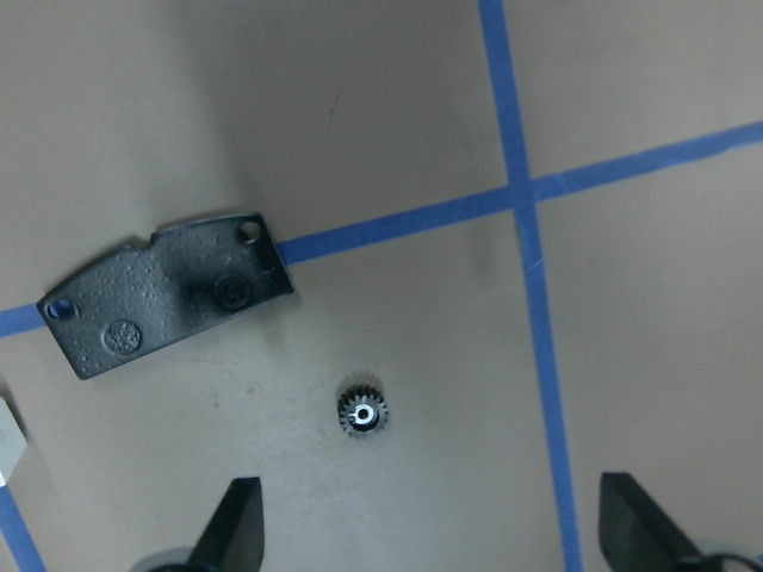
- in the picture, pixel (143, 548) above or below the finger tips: below
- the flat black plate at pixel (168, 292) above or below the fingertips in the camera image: above
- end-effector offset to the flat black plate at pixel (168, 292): left: 9.7 cm; up: 5.0 cm; forward: 6.0 cm
